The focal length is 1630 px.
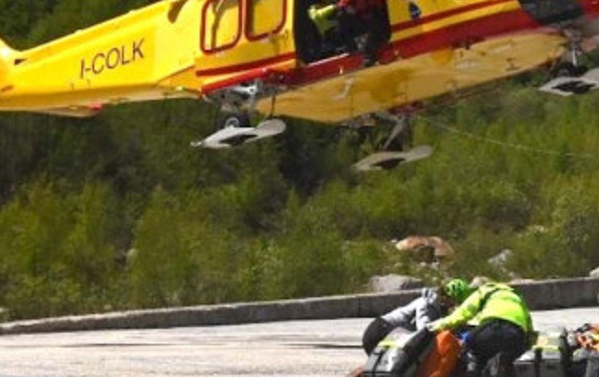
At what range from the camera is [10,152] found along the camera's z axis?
224 ft

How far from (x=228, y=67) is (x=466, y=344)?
9.45 m

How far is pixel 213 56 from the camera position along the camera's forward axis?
21355mm

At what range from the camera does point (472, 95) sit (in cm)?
2167

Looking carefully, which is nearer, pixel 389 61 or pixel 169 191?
pixel 389 61

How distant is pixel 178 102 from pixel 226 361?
48.7 m

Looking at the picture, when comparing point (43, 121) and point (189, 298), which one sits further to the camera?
point (43, 121)

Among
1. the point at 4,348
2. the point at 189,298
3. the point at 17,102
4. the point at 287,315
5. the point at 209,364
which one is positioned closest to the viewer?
the point at 209,364

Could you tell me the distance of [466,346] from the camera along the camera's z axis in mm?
12423

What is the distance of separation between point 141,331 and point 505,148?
168 ft

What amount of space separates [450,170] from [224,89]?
4963cm

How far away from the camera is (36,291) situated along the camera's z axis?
38945 millimetres

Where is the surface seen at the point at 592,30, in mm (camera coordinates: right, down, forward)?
(3302, -1782, 18400)

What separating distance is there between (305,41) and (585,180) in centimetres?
4507

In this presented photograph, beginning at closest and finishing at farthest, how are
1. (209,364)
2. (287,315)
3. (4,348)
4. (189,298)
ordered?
(209,364)
(4,348)
(287,315)
(189,298)

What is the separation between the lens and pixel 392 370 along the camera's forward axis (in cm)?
1224

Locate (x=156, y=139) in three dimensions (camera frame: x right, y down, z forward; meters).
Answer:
(-5.76, -1.97, 65.64)

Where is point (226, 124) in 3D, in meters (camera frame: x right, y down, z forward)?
(-0.95, -0.83, 21.30)

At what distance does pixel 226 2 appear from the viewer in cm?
2122

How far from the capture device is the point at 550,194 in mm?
64116

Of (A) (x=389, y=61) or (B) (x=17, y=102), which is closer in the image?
(A) (x=389, y=61)

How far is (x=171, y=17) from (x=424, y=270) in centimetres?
3044

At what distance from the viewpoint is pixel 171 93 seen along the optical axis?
888 inches
